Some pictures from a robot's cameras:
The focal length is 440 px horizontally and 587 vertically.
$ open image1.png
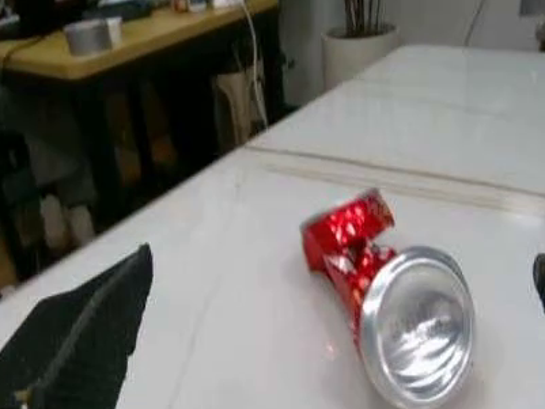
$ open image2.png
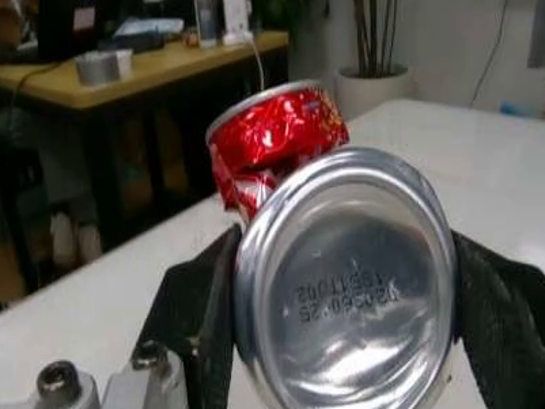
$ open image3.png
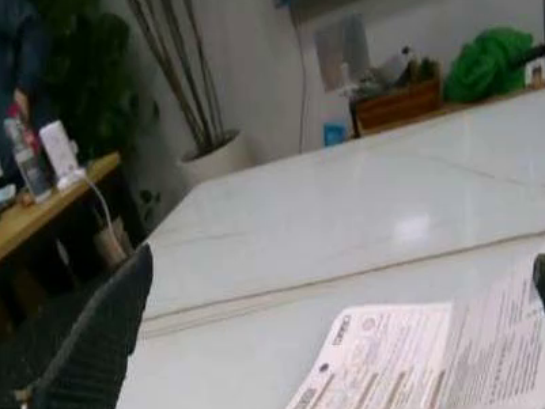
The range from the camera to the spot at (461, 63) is 184.5 cm.
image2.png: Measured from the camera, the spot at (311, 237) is 11.9 cm away.
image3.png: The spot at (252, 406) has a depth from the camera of 33.8 cm.
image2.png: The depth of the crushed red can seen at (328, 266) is 11.9 cm.
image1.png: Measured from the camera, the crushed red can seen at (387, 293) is 18.3 cm away.
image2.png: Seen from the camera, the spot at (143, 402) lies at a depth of 7.4 cm.
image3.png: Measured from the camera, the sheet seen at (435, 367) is 27.5 cm away.
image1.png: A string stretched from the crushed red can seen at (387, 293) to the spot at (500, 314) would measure 9.1 cm.
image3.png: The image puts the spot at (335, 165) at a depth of 67.4 cm.
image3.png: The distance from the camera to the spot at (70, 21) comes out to 230.9 cm.
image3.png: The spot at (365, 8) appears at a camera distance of 220.8 cm.
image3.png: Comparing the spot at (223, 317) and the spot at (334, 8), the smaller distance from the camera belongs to the spot at (223, 317).
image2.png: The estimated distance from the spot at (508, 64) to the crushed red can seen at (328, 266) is 227.1 cm.
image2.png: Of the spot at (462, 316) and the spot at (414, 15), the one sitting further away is the spot at (414, 15).
